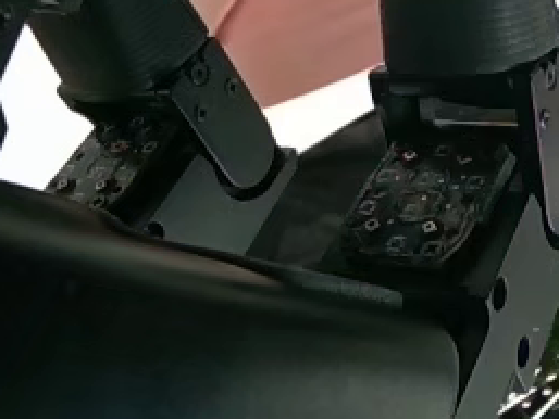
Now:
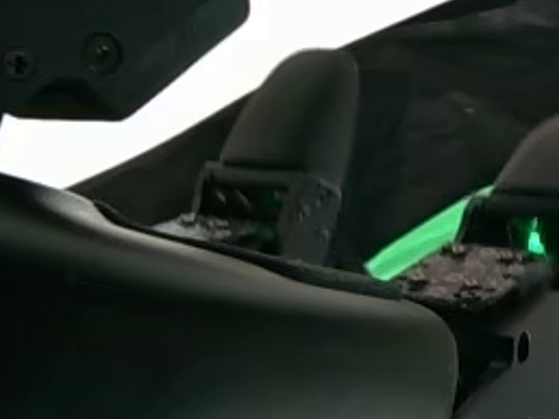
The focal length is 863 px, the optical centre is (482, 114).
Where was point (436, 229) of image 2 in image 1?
hidden
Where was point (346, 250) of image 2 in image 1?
hidden
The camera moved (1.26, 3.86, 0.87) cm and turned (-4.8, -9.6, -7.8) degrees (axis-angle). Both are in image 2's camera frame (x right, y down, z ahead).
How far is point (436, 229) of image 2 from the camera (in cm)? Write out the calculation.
In image 1: hidden, so can't triangulate
Depth by eye ≈ 105.6 cm
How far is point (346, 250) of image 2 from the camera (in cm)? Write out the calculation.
In image 1: hidden, so can't triangulate
Depth by eye ≈ 100.5 cm
